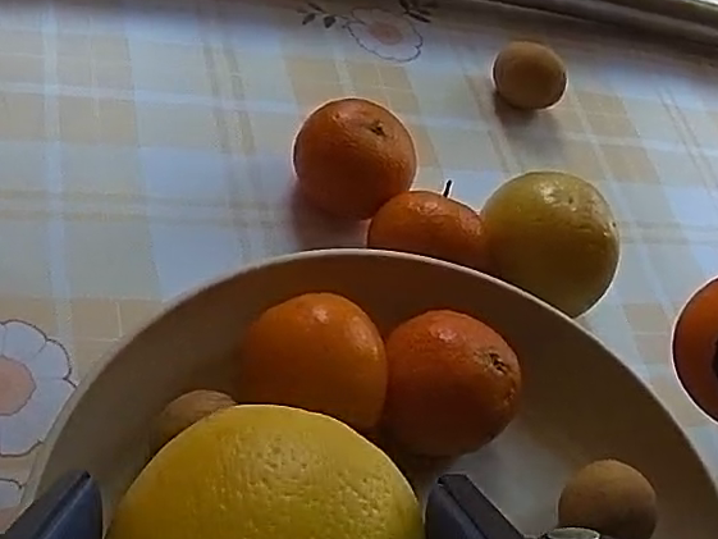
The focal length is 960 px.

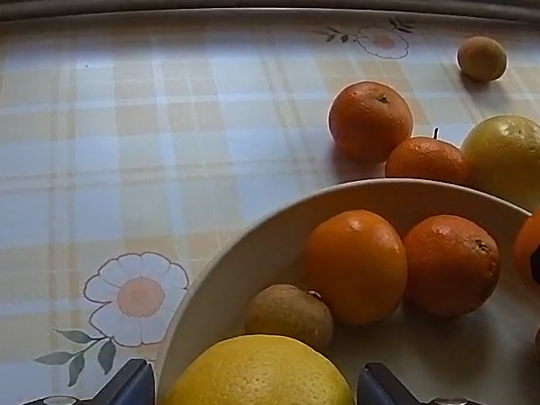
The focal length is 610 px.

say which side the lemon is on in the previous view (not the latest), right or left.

Right.

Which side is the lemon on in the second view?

Right.

